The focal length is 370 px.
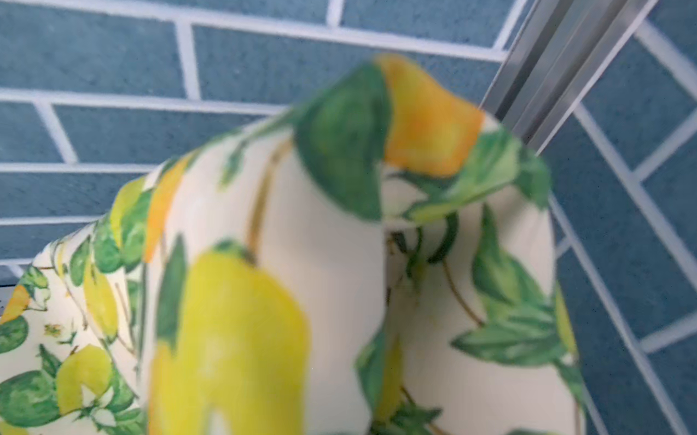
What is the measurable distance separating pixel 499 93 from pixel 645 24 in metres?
0.072

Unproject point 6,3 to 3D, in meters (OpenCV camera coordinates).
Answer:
(-0.125, -0.073, 0.153)

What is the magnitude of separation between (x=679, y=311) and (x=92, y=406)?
9.75 inches

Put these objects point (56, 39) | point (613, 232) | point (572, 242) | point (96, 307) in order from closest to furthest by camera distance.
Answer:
point (96, 307) → point (56, 39) → point (613, 232) → point (572, 242)

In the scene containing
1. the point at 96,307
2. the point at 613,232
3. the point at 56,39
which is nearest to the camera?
the point at 96,307

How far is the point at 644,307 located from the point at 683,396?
39mm

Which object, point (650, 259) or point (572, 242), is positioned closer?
point (650, 259)

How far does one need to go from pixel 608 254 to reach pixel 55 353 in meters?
0.258

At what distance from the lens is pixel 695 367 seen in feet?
0.476

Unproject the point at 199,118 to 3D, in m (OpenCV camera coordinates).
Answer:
(-0.076, -0.047, 0.203)

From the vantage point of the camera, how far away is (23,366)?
0.145 m

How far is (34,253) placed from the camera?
10.02 inches

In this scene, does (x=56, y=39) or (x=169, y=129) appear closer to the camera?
(x=56, y=39)

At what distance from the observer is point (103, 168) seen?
21.5 cm

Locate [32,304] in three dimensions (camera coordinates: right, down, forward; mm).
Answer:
(-130, 34, 158)

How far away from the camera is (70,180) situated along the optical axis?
0.216 meters

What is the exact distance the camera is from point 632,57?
180 mm

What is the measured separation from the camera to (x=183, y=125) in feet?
0.669

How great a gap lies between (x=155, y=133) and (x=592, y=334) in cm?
25.7

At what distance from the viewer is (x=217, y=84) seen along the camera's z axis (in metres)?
0.191

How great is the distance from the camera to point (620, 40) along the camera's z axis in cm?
18.3
